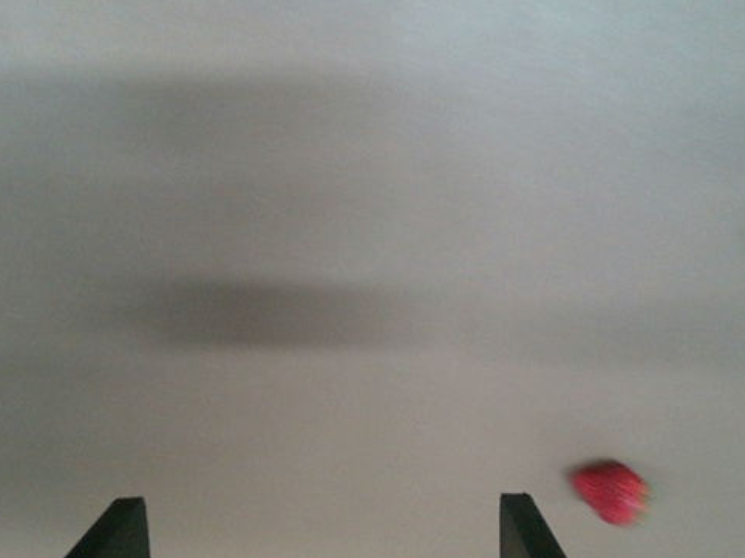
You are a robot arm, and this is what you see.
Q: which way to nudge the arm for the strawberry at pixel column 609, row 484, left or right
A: Right, that's it.
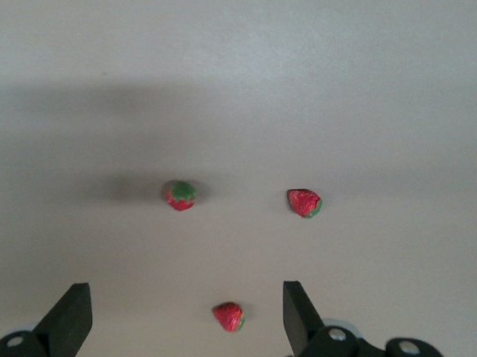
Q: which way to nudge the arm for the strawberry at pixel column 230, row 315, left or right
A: Right, that's it.
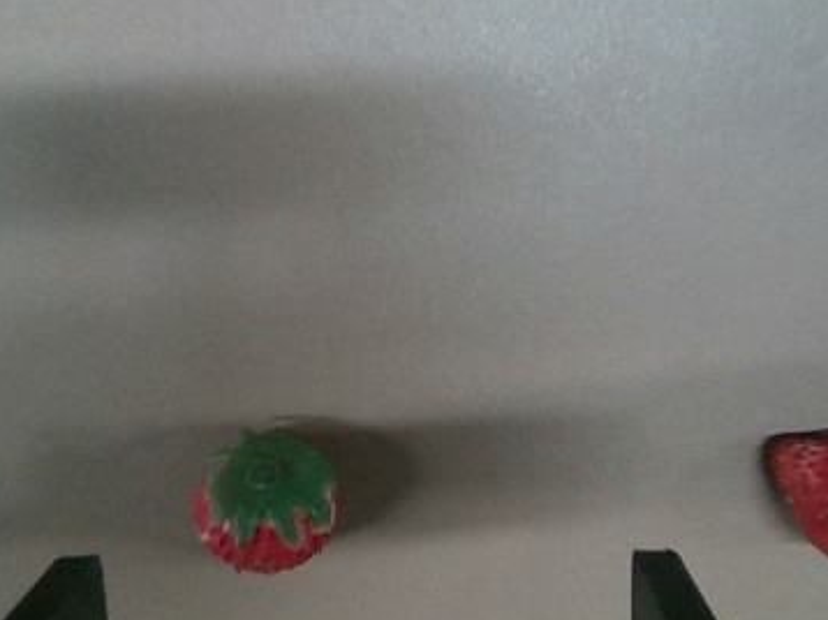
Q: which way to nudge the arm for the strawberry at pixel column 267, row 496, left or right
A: Left, that's it.
